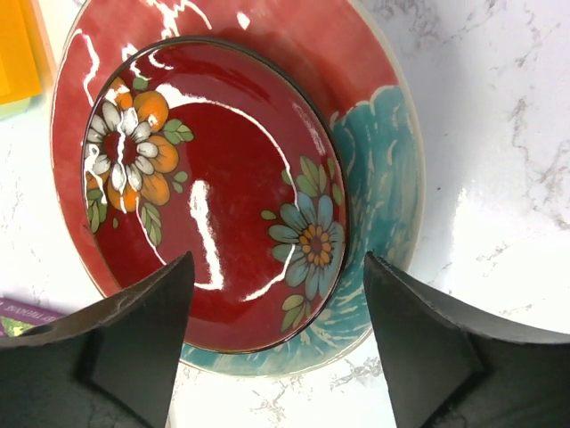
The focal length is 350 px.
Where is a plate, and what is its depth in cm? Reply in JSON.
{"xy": [210, 160], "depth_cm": 17.8}
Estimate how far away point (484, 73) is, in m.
0.161
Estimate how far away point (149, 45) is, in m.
0.178
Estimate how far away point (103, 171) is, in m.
0.201
